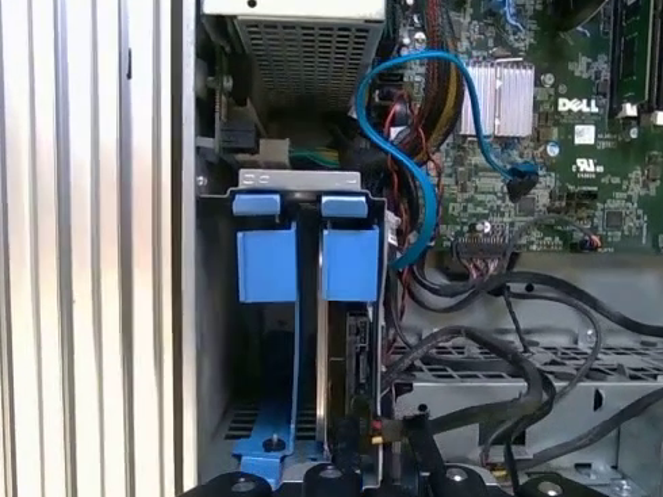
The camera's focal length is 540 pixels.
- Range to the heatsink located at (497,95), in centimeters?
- ~32.8 cm
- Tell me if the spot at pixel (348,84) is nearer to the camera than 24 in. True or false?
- true
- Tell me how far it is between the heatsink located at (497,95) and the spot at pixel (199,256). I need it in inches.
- ~8.8 in
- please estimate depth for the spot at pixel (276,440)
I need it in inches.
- ~8.9 in
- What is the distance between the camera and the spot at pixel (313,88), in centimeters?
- ~27.2 cm
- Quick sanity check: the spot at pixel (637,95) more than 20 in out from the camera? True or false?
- false
